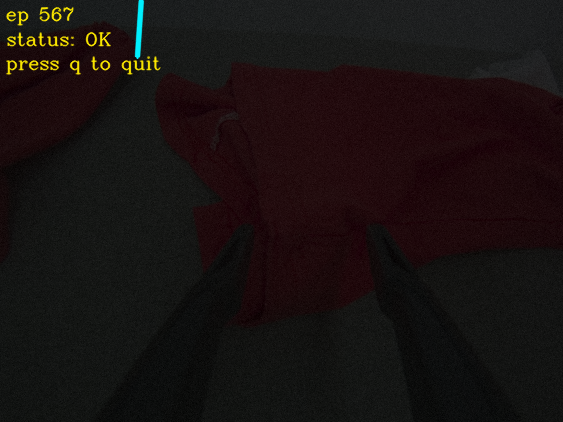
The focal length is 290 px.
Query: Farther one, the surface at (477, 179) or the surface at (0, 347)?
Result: The surface at (477, 179), it's more distant.
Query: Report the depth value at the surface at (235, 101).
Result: Maybe 18.0 cm.
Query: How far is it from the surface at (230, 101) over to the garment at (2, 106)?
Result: Close to 13.2 cm.
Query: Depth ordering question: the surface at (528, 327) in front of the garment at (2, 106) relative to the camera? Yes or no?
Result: yes
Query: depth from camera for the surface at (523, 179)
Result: Around 15.9 cm.
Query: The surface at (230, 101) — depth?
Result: The depth is 18.3 cm.
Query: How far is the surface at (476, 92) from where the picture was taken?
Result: 17.1 cm.
